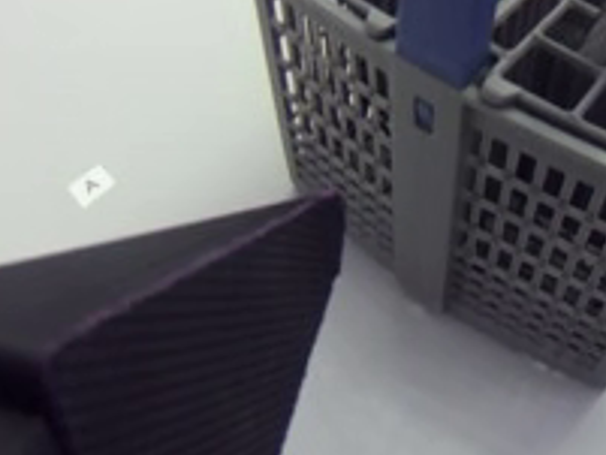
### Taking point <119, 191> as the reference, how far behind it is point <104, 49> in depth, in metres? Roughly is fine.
0.05 meters

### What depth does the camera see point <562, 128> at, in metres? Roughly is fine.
0.12 meters

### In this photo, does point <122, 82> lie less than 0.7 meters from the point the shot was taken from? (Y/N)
Y

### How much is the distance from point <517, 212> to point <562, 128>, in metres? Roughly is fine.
0.03 meters

